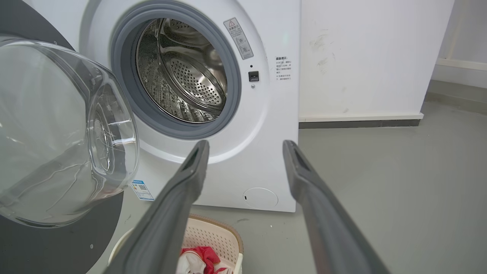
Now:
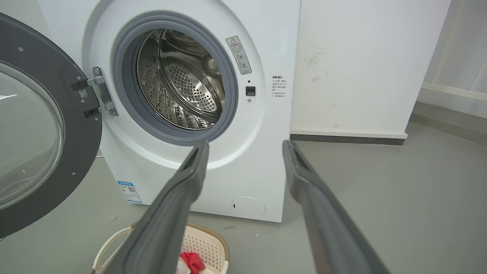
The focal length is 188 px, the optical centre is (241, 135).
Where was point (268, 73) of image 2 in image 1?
[271, 54]
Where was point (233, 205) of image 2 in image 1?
[245, 197]
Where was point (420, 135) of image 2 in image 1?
[437, 114]
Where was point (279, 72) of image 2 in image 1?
[282, 53]
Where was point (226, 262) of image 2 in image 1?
[240, 255]
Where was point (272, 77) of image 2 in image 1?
[276, 59]
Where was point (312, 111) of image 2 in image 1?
[320, 97]
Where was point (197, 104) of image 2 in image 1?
[201, 98]
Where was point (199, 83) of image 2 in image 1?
[202, 76]
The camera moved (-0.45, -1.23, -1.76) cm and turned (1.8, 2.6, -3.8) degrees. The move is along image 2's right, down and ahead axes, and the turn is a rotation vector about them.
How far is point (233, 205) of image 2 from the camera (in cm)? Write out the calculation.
Match in image 1: (245, 197)
Lens distortion: small
With the camera's turn undone = (245, 197) rotated by (-1.8, -2.6, 3.8) degrees = (232, 203)
Shift in y = 203 - 205 = -2 px, too small to triangulate
Depth ~ 63.2 cm
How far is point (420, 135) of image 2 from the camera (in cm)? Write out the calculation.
Match in image 1: (437, 114)
Lens distortion: too large to triangulate
Depth ~ 110.0 cm
